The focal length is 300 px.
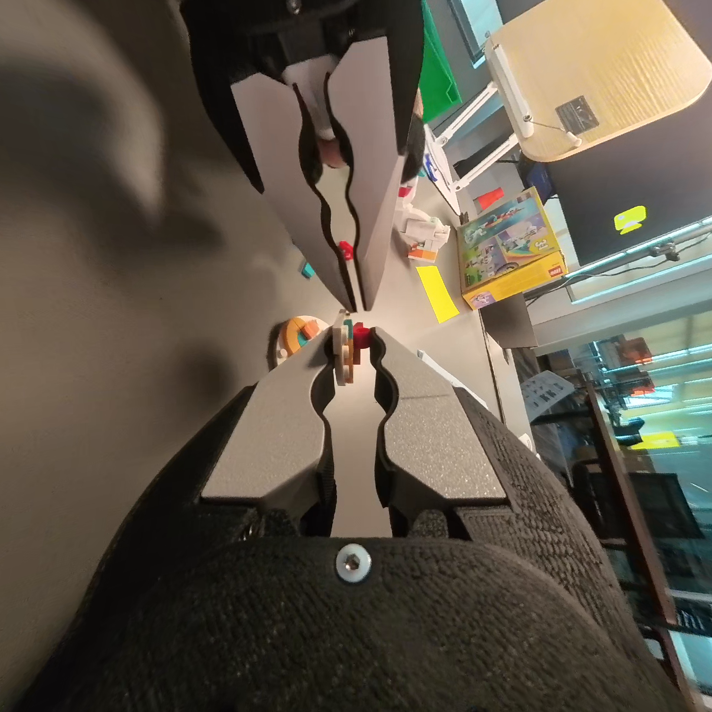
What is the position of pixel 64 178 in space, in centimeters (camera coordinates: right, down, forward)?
(-11.5, -7.0, 11.7)

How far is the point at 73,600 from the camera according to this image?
8.7 centimetres

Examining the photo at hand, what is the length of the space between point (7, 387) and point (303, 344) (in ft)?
0.386

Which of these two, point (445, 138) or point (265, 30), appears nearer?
point (265, 30)

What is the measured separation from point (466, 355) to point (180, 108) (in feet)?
1.268

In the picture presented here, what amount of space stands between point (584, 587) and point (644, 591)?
2.612 meters

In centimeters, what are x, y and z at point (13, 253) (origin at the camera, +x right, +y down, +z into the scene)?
(-11.4, -3.4, 10.0)

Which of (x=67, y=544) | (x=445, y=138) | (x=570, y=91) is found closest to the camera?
(x=67, y=544)

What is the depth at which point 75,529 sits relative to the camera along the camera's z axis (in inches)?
3.61

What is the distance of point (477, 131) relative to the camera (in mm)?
2338

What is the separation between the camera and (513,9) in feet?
3.539

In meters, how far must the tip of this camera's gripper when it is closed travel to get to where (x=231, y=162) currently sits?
0.138

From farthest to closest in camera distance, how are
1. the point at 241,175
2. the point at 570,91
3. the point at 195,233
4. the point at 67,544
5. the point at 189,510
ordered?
the point at 570,91
the point at 241,175
the point at 195,233
the point at 67,544
the point at 189,510

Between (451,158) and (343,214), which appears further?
(451,158)

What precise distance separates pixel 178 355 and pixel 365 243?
0.095 m

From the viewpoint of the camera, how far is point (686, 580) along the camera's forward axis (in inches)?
159.07

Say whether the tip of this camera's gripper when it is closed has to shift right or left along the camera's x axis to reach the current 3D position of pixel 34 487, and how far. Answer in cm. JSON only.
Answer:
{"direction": "left", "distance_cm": 9.4}

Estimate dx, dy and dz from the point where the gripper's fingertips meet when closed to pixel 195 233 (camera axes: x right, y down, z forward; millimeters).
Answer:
(-82, -49, 1)

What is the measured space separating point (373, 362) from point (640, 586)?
102.99 inches

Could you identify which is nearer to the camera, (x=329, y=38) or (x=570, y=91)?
(x=329, y=38)

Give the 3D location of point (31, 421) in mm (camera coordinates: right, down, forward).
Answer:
(-99, 20, 91)

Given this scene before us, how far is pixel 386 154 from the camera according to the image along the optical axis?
12.0cm

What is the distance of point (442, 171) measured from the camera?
2.106 ft

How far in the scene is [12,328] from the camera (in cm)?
9.4

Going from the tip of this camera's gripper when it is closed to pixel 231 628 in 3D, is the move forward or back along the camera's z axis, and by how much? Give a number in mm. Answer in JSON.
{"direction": "back", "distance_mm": 110}

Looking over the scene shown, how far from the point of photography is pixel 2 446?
8.6cm

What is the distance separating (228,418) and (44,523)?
0.064m
